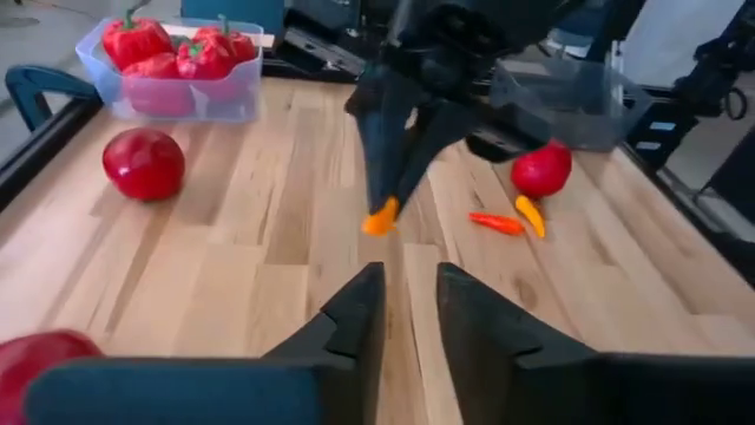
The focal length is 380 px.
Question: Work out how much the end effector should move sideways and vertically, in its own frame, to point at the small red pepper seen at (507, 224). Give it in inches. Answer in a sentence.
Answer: To line the gripper up with the small red pepper seen at (507, 224) in its own frame, it should move 4.8 in right and 3.5 in down.

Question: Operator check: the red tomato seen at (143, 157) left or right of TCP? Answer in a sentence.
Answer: Aligning the TCP with the red tomato seen at (143, 157) requires a shift to the left.

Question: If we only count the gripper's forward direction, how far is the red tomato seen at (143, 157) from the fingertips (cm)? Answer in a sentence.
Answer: Measured along the approach axis, the fingertips are short of the red tomato seen at (143, 157) by 24.1 cm.

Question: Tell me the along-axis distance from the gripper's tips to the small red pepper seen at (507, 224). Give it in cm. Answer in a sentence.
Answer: The small red pepper seen at (507, 224) lies ahead of the gripper tips, along the gripper axis, by 27.7 cm.

